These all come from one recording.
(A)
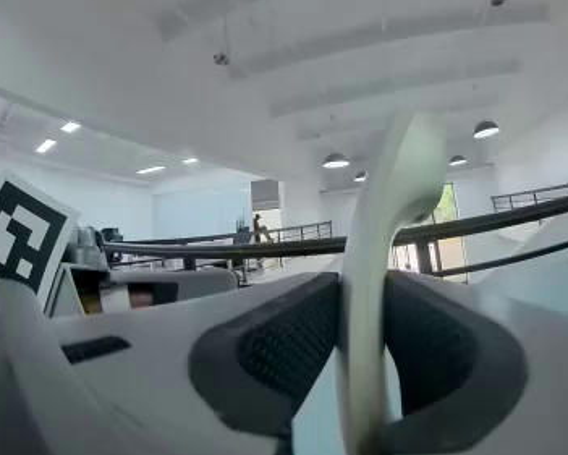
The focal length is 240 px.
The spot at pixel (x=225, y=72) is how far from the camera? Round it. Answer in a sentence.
The distance from the camera to the spot at pixel (x=225, y=72) is 13 feet.
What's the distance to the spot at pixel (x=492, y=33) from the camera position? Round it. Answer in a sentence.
The estimated depth of the spot at pixel (x=492, y=33) from the camera is 7 feet.
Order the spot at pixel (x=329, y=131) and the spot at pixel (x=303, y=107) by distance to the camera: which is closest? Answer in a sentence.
Of the spot at pixel (x=329, y=131) and the spot at pixel (x=303, y=107), the camera is closer to the spot at pixel (x=303, y=107).
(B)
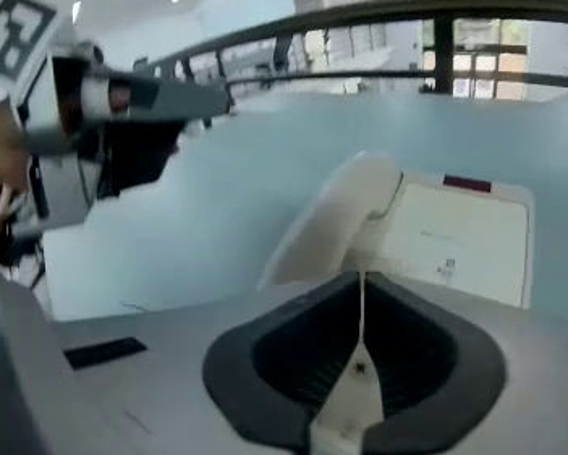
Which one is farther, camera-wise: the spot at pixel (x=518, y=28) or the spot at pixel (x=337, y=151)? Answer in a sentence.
Of the spot at pixel (x=518, y=28) and the spot at pixel (x=337, y=151), the one farther from the camera is the spot at pixel (x=518, y=28).
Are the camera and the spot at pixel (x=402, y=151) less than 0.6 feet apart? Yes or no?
No
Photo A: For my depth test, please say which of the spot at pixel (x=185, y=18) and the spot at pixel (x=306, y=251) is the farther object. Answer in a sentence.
Given the spot at pixel (x=185, y=18) and the spot at pixel (x=306, y=251), the farther one from the lens is the spot at pixel (x=185, y=18).
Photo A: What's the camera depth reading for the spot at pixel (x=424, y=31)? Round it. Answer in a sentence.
From the look of it, the spot at pixel (x=424, y=31) is 8 feet from the camera.
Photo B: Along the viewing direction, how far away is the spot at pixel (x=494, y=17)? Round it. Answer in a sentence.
Along the camera's viewing axis, the spot at pixel (x=494, y=17) is 1 foot out.
